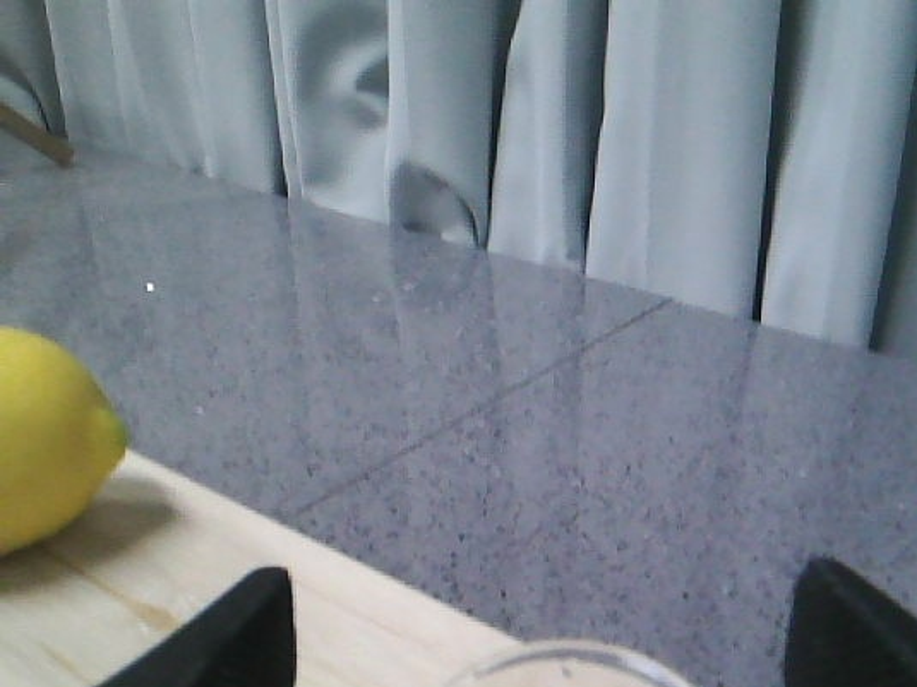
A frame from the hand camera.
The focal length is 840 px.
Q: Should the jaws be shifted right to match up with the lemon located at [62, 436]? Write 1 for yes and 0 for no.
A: 0
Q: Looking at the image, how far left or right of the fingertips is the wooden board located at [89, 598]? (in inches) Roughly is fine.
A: 5 in left.
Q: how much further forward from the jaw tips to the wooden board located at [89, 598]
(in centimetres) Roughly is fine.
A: 10 cm.
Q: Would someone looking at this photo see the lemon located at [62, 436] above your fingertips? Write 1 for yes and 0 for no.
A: 1.
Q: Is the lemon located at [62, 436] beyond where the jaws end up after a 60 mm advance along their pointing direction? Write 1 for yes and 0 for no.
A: 1
